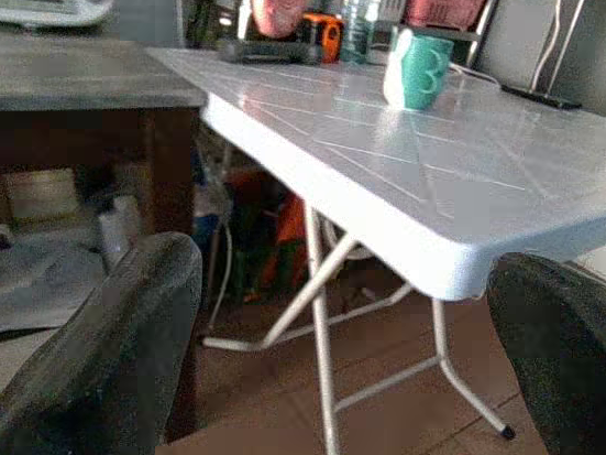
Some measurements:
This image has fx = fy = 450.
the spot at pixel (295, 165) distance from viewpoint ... 16.0 inches
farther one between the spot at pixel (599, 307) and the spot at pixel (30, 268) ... the spot at pixel (30, 268)
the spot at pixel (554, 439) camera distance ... 3.0 inches
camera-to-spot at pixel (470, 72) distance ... 39.1 inches
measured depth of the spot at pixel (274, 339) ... 35.1 inches
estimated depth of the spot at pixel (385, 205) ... 12.7 inches
